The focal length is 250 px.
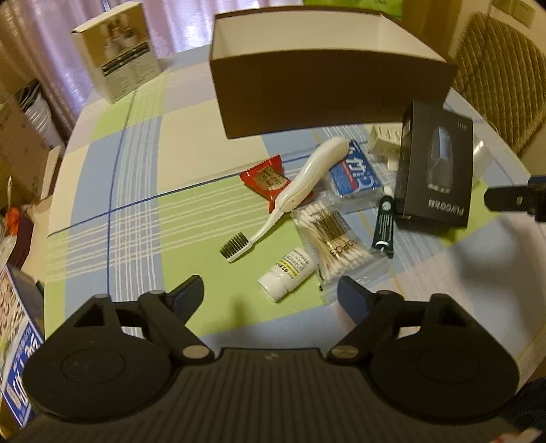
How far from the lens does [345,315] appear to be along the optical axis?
0.690ft

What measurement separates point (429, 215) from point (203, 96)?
1.262ft

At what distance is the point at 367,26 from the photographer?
0.389 meters

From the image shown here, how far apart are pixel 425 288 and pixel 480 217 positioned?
0.464ft

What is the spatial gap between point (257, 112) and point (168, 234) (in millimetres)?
182

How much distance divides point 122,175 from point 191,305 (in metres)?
0.278

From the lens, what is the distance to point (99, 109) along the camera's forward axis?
411 mm

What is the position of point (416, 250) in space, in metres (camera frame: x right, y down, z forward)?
(0.154, 0.035, 0.236)

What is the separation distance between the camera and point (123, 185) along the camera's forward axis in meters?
0.303

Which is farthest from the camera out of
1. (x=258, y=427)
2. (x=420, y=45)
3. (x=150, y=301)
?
(x=420, y=45)

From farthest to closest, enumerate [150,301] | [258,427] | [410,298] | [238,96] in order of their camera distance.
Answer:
[238,96] → [410,298] → [150,301] → [258,427]

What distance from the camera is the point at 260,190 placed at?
0.267 m

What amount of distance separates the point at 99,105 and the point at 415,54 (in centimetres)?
63.5

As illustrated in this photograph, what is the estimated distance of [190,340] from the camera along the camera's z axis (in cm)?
6.5

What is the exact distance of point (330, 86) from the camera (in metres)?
0.274

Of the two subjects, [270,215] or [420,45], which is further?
[420,45]

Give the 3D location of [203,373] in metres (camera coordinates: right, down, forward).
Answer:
(-0.016, 0.037, 0.051)

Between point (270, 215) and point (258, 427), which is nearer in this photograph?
point (258, 427)

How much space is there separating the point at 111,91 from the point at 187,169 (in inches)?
11.84

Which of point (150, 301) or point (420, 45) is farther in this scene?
point (420, 45)

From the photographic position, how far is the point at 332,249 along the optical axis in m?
0.219

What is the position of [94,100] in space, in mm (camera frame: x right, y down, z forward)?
(-410, -273, 438)

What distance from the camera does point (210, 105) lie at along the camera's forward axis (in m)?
0.376
